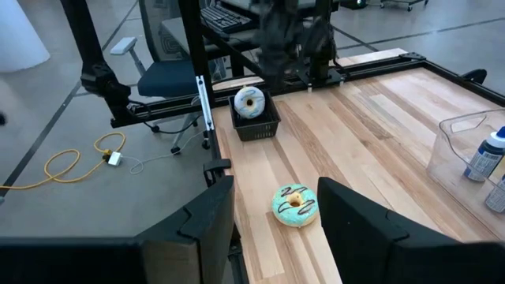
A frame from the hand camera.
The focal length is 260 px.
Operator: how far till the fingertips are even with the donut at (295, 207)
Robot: That'd be 10.9in.
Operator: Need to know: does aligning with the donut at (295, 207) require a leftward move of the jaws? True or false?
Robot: False
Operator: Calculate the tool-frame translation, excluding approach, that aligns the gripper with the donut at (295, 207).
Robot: The gripper should go 2.4in right and 8.0in down.
